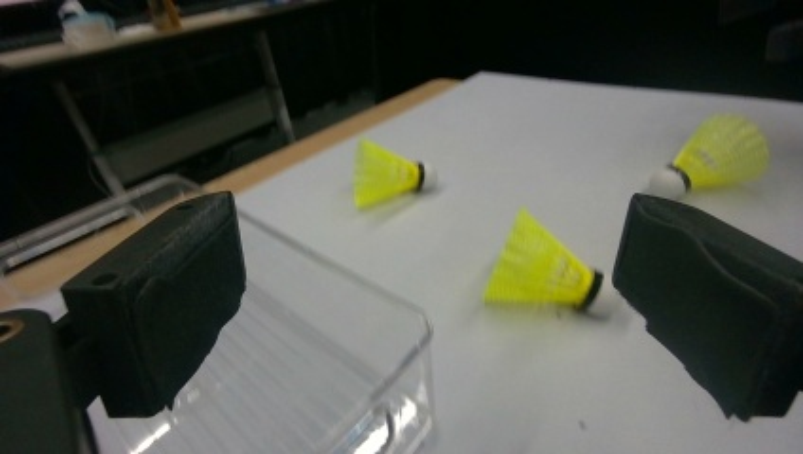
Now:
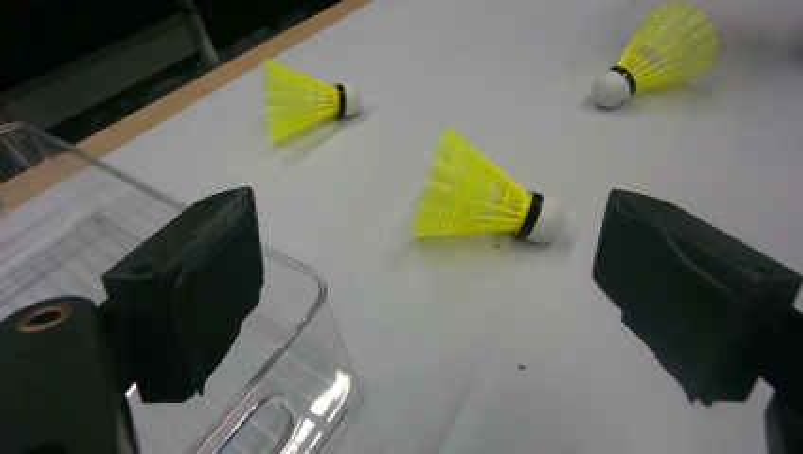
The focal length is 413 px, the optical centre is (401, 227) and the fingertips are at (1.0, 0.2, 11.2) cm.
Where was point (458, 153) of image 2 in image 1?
[530, 230]
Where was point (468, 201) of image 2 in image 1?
[536, 272]
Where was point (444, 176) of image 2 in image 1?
[516, 249]
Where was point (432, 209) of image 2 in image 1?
[504, 276]
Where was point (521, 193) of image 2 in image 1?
[583, 270]
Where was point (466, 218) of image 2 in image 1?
[533, 287]
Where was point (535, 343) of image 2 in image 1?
[594, 403]
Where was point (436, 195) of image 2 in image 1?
[508, 265]
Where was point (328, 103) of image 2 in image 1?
[408, 178]
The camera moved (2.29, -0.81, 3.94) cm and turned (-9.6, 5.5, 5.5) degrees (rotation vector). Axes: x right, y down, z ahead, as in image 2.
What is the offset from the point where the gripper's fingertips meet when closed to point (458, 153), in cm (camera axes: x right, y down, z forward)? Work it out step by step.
Same point in image 1: (530, 230)
Lens distortion: small
Corrected for the turn = (530, 230) rotated by (9.6, -5.5, -5.5) degrees = (486, 151)
Shift in x = 486 - 458 = 28 px
Pixels from centre = 486 - 401 = 85 px
Depth = (focal length * move right - pixels from centre * move ahead) / shift = (413 * 2.29 - 85 * 3.94) / 28 = (945.77 - 334.9) / 28 = 610.87 / 28 = 21.8 cm
Right of the camera = (x - centre x) * depth / focal length = (458 - 401) * 21.8 / 413 = 3.0 cm
Down from the camera = (y - centre y) * depth / focal length = (153 - 227) * 21.8 / 413 = -3.9 cm
From the fingertips = (right, down, depth) - fingertips = (3.0, -3.9, 21.8) - (1.0, 0.2, 11.2) = (2.0, -4.1, 10.6) cm
Would closing now pinch that exact spot? no
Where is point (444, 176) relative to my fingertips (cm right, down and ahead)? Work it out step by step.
Same point in image 1: (516, 249)
Lens distortion: small
Corrected for the turn = (516, 249) rotated by (9.6, -5.5, -5.5) degrees = (473, 171)
Shift in x = 473 - 444 = 29 px
Pixels from centre = 473 - 401 = 72 px
Depth = (focal length * move right - pixels from centre * move ahead) / shift = (413 * 2.29 - 72 * 3.94) / 29 = (945.77 - 283.68) / 29 = 662.09 / 29 = 22.8 cm
Right of the camera = (x - centre x) * depth / focal length = (444 - 401) * 22.8 / 413 = 2.4 cm
Down from the camera = (y - centre y) * depth / focal length = (176 - 227) * 22.8 / 413 = -2.8 cm
From the fingertips = (right, down, depth) - fingertips = (2.4, -2.8, 22.8) - (1.0, 0.2, 11.2) = (1.4, -3.0, 11.6) cm
Would closing now pinch that exact spot? no
